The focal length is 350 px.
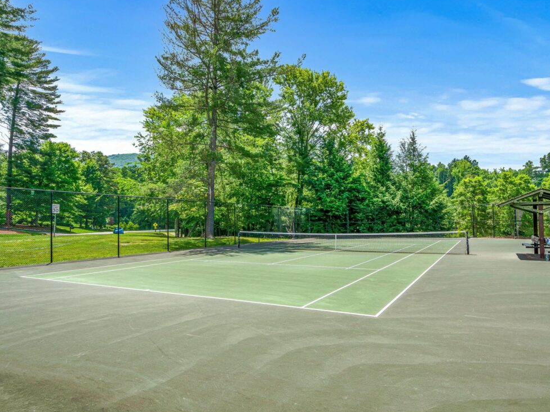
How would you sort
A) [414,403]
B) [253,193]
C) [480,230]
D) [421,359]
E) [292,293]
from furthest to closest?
[480,230], [253,193], [292,293], [421,359], [414,403]

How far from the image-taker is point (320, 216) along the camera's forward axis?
36.2 meters

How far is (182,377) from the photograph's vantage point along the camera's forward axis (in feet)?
11.7

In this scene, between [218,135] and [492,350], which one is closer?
[492,350]

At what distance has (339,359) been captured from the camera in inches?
158

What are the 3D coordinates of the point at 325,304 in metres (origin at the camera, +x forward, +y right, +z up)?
(6.75, 0.97, -1.89)

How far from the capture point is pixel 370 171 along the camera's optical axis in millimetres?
38905

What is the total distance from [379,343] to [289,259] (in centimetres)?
1068

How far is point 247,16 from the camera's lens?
953 inches

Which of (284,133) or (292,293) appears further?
(284,133)

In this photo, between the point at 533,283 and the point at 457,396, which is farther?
the point at 533,283

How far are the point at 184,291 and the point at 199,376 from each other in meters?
4.68

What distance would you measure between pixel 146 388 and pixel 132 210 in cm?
7575

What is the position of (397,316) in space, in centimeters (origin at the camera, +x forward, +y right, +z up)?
(583, 203, -183)

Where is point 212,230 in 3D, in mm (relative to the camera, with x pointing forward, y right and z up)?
(24365, -4343, -1706)

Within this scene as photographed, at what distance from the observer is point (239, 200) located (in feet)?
108

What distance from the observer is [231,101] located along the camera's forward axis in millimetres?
23536

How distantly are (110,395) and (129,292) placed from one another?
16.7 ft

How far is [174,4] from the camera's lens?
2326 centimetres

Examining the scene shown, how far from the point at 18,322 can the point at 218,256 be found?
11246mm

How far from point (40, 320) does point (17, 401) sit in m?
2.98

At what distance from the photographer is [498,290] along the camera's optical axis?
26.4 feet

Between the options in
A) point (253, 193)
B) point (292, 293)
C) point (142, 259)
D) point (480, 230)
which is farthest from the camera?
point (480, 230)
